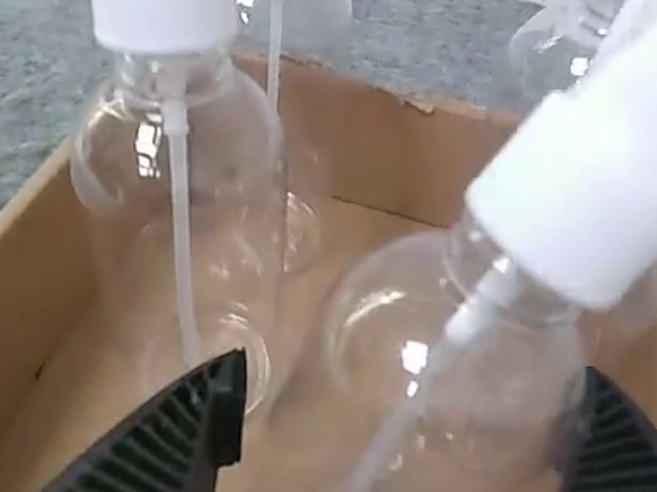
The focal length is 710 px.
depth to point (x=69, y=434) (centimeters)	18.7
point (x=222, y=431) camera depth (centimeters)	11.4
Euclidean point (x=222, y=431)–point (x=69, y=434) (centimeters)	9.1
point (x=142, y=3) distance from viewpoint (centimeters)	10.7
Euclidean distance point (x=85, y=406) to point (x=239, y=393) (centimeters)	9.4
